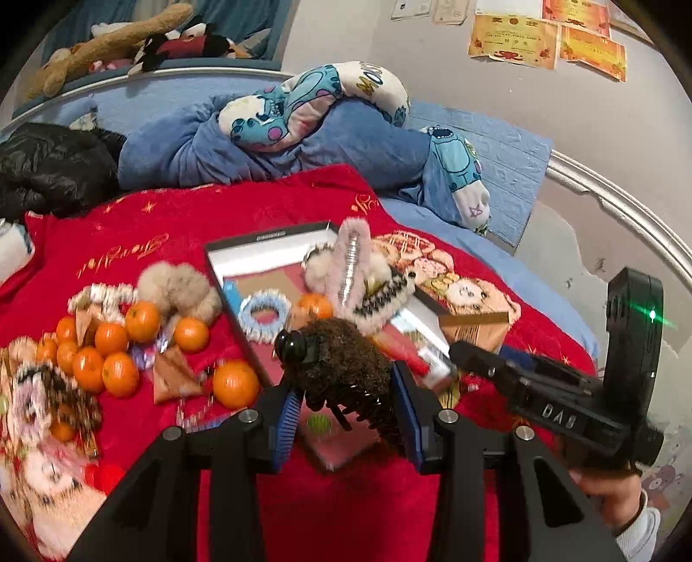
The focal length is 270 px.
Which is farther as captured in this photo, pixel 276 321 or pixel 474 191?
pixel 474 191

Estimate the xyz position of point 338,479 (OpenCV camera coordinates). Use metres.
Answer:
(-0.006, 0.138, 0.165)

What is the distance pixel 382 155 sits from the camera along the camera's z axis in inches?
24.65

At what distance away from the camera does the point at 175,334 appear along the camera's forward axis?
0.219 meters

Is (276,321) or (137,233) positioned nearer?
(276,321)

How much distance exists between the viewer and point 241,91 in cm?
86.0

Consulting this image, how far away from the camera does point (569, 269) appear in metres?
0.588

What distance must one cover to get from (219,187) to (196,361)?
0.494m

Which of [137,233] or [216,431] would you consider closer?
[216,431]

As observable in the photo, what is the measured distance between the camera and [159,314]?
0.686 feet

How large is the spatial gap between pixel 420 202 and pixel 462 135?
382 millimetres

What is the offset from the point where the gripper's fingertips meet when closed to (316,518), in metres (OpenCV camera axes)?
(-0.021, 0.122, 0.007)

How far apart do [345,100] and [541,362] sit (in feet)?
2.449

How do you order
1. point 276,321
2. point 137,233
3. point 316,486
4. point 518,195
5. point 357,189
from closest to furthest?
point 316,486 < point 276,321 < point 137,233 < point 357,189 < point 518,195

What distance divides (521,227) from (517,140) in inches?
11.80

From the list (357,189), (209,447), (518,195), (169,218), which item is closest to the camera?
(209,447)

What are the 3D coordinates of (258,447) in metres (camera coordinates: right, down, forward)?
(-0.026, 0.045, 0.066)

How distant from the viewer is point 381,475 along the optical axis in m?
0.172

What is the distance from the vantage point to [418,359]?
0.861 ft

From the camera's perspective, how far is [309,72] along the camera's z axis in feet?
1.846

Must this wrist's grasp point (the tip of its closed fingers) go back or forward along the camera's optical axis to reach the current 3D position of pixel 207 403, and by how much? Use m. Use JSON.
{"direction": "forward", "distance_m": 0.060}

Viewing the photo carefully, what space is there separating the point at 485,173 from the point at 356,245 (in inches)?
29.63

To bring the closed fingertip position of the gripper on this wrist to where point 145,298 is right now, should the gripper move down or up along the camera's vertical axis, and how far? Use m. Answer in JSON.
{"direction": "up", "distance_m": 0.033}

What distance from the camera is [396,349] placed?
0.266 metres

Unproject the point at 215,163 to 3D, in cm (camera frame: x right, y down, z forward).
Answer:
(-33.7, -34.2, 55.8)

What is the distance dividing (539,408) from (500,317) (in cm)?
8.9

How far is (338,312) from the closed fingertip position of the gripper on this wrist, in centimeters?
15.7
